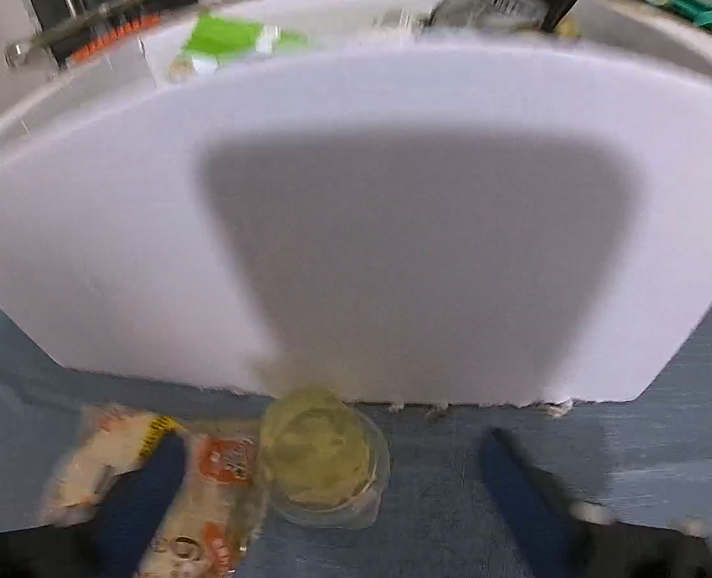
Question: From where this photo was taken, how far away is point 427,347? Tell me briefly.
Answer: 4.1 inches from the camera.

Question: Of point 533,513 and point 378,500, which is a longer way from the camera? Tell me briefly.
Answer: My answer is point 378,500.

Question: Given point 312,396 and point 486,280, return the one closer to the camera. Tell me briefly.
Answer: I'd say point 486,280.

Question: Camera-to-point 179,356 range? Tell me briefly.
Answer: Around 5.1 inches.

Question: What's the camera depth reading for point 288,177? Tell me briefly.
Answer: I'd estimate 2.7 inches.

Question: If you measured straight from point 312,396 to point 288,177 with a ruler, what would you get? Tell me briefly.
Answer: Approximately 3.3 inches.

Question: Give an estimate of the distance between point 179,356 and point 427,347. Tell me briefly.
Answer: I get 3.4 inches.

